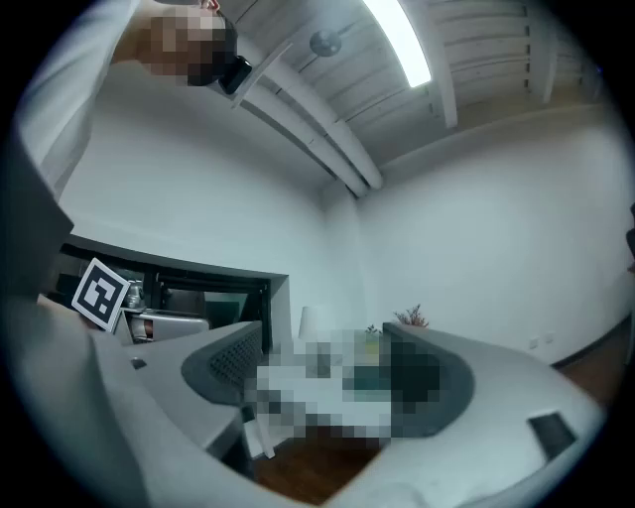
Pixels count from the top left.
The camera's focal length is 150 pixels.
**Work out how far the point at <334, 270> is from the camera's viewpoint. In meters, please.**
1.589m.

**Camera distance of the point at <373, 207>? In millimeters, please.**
1639mm.

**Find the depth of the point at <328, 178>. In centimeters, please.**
175.9cm.

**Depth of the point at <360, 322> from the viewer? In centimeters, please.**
128.5cm.

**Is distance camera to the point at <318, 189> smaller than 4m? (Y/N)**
Y.

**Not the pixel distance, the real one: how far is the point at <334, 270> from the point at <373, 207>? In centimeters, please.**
85.0cm.

